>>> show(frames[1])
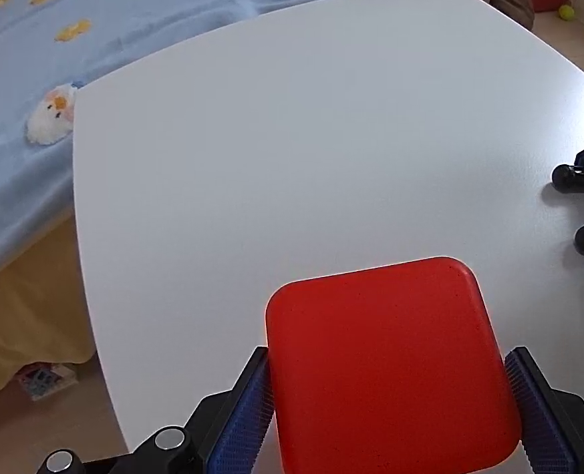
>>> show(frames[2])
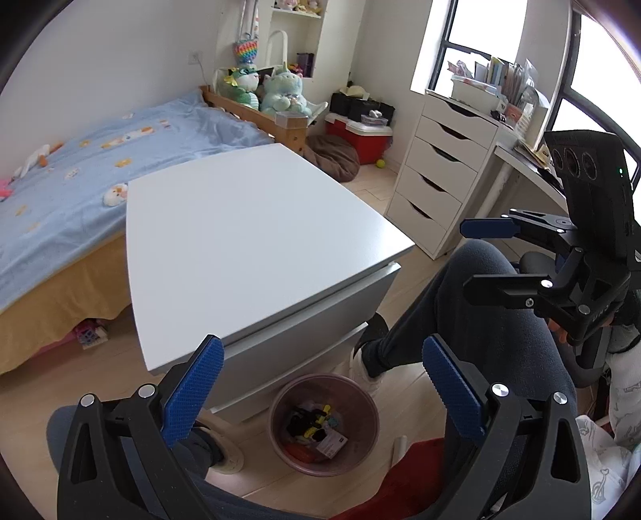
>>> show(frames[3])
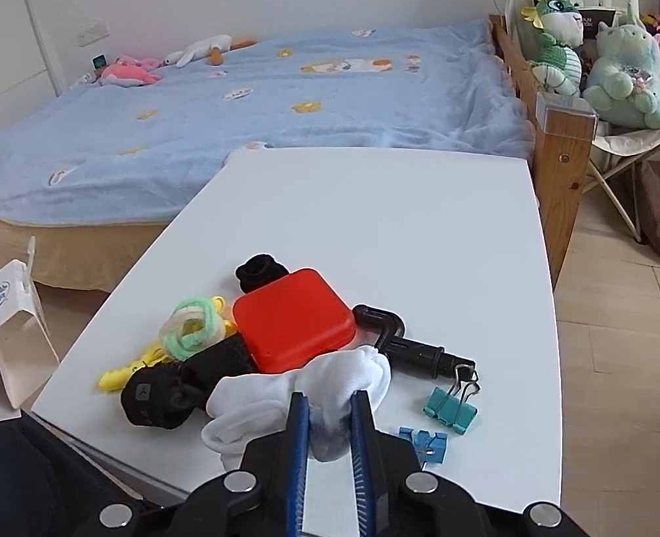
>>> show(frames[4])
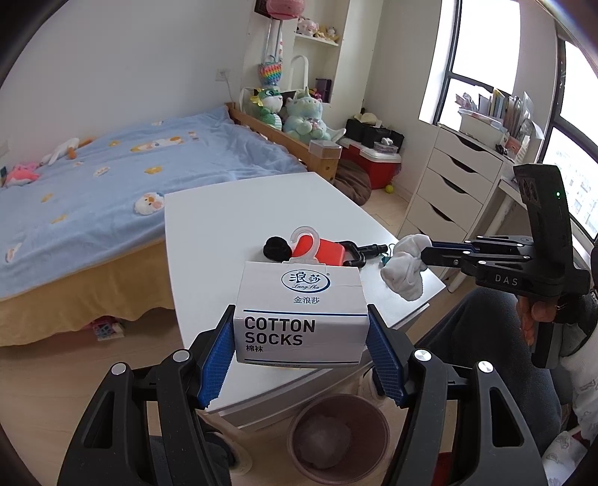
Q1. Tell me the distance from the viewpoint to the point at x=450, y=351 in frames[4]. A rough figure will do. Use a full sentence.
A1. The camera is 319 millimeters from the point at x=450, y=351 in frames[4].

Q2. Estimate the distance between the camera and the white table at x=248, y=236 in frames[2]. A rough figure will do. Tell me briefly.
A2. Maybe 283 millimeters.

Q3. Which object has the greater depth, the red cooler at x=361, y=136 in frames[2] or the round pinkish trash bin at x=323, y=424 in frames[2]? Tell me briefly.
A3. The red cooler, by depth.

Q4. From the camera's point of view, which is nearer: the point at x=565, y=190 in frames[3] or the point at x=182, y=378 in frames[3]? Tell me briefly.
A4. It's the point at x=182, y=378 in frames[3].

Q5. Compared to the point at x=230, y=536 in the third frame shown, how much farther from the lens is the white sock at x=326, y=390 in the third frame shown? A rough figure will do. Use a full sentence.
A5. The white sock at x=326, y=390 in the third frame shown is 62 millimeters farther back.

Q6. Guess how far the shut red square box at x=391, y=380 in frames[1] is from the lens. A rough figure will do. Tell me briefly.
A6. Roughly 95 millimeters.

